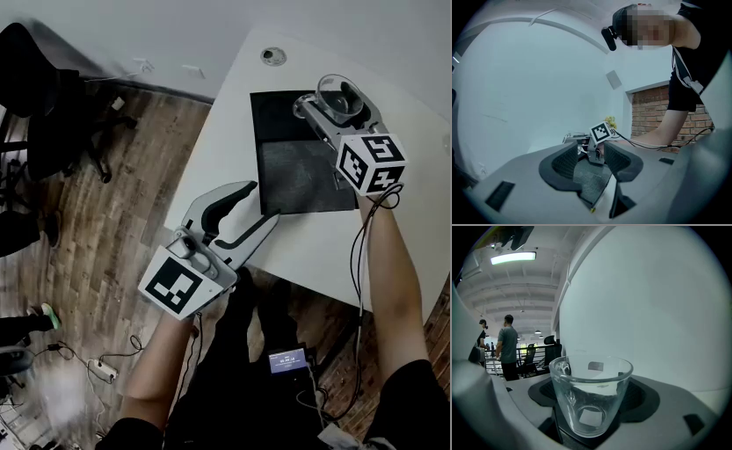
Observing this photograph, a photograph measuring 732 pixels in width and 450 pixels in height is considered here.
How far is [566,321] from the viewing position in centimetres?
112.5

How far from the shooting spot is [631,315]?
27.1cm

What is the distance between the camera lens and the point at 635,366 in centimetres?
26.1

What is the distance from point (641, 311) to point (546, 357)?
5.068ft

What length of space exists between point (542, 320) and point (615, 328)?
655.0cm

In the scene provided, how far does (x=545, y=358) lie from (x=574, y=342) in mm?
842

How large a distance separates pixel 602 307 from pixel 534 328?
7234mm

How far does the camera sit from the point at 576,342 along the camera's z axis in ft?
2.551

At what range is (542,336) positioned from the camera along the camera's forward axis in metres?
6.024

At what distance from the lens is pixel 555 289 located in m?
2.207

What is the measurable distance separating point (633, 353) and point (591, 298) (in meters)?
0.518

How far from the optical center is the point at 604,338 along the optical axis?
424 millimetres

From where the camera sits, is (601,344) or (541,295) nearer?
(601,344)

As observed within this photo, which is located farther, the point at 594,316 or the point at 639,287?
the point at 594,316

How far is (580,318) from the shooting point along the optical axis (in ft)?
2.250

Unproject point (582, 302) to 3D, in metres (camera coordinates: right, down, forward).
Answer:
(-0.098, -0.365, 0.636)

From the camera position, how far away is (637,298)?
0.237 meters

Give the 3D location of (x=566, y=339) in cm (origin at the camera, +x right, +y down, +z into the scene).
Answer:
(-47.3, 2.4, 117.3)

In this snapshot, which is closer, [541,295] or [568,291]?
[568,291]

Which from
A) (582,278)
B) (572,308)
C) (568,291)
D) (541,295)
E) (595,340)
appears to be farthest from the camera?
(541,295)

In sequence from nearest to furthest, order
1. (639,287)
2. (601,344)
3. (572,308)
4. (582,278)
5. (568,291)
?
(639,287)
(601,344)
(582,278)
(572,308)
(568,291)

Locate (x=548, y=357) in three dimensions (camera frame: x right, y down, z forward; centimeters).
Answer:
(-86.8, 38.4, 114.9)

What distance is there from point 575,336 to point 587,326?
11.08 inches
